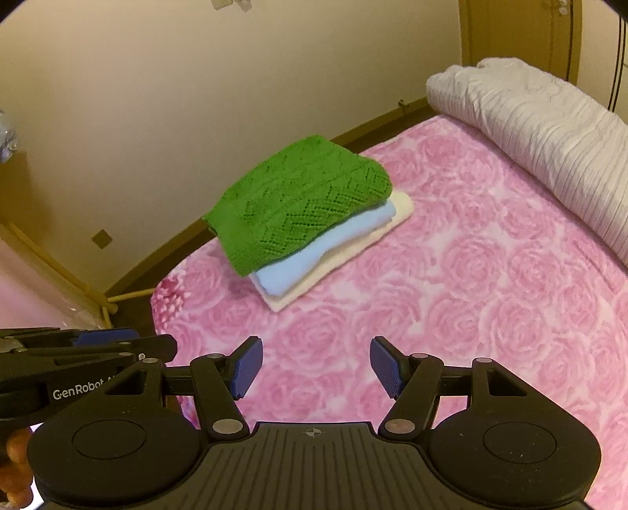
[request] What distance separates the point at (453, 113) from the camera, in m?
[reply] 0.63
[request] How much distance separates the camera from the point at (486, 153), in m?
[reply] 0.54
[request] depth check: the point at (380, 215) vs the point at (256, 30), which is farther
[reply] point at (256, 30)
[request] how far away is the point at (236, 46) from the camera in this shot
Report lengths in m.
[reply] 0.92
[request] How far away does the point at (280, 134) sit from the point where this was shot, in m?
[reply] 1.33
